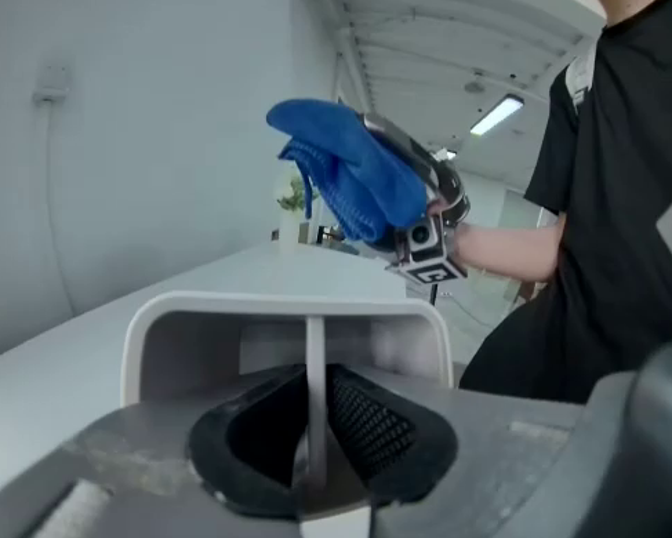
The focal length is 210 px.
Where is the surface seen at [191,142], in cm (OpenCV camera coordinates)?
(-46.2, -41.2, 51.3)

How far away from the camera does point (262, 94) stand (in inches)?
28.81

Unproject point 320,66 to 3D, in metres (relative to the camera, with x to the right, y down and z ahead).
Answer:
(-0.068, -1.427, 1.108)

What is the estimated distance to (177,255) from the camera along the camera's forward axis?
601 millimetres

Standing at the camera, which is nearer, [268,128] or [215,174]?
[215,174]

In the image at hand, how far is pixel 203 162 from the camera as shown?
0.59 m

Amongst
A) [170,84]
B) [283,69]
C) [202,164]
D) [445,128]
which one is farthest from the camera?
[445,128]

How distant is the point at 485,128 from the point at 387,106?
4.403 ft

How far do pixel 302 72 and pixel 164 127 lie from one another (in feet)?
3.23

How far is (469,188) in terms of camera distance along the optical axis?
3.87m

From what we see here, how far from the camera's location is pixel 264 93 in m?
0.74

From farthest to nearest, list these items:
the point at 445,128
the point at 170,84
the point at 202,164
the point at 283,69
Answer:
the point at 445,128 > the point at 283,69 > the point at 202,164 > the point at 170,84

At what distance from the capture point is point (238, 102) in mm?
625

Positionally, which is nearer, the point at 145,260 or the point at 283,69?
the point at 145,260

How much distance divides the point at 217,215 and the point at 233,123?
1.253 ft

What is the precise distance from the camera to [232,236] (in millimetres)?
868

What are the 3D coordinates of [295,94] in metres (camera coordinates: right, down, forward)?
(-0.208, -1.013, 0.969)

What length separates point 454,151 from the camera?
10.887 feet

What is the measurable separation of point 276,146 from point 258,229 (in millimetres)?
465

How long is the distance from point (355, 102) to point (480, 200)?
3340 millimetres

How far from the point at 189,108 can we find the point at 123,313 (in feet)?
2.08

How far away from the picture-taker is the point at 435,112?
2.26 metres

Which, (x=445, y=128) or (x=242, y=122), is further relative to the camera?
(x=445, y=128)
